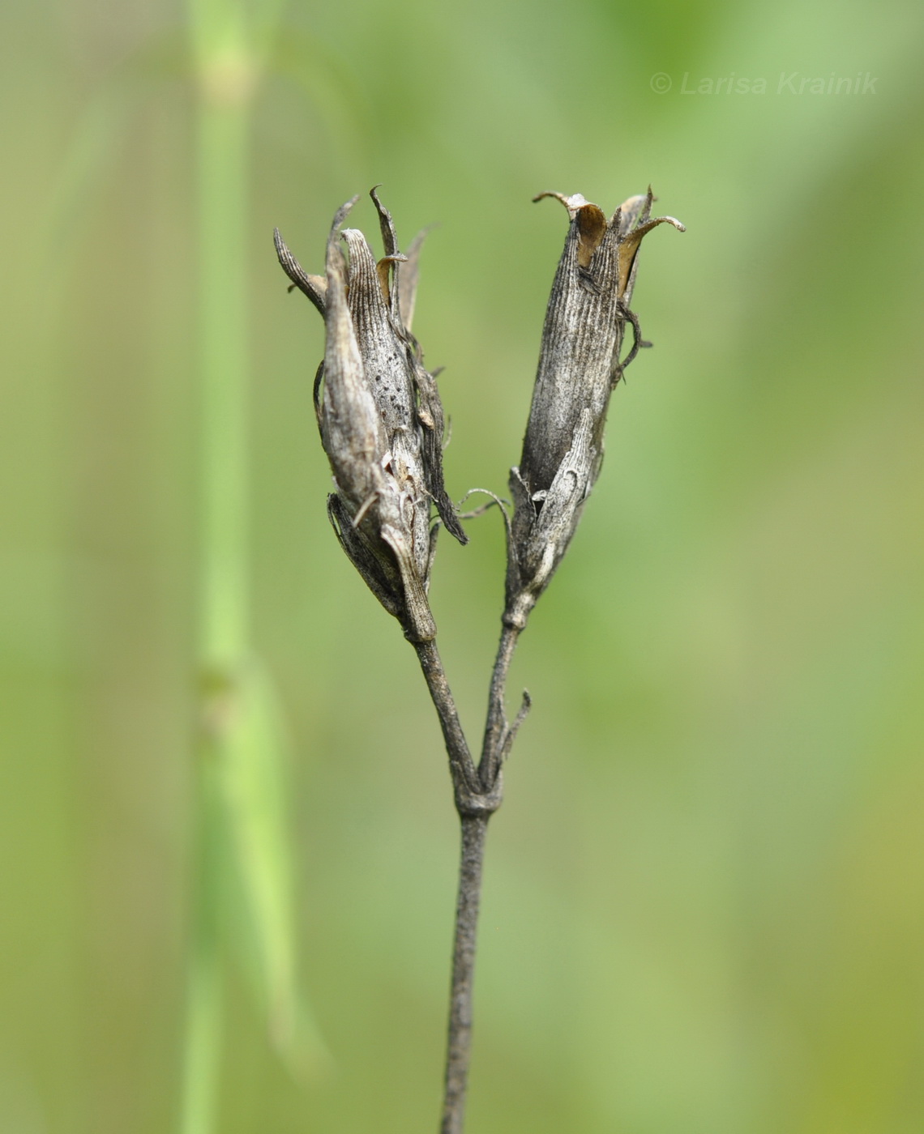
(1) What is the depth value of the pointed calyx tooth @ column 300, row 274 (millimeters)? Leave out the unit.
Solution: 66
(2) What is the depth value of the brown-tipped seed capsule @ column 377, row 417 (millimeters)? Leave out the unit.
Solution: 66
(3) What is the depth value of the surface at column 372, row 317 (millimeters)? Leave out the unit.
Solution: 68
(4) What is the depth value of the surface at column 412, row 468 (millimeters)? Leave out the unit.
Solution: 67
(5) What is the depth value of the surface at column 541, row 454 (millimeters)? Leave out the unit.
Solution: 70
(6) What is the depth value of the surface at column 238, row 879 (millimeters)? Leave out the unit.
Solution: 96
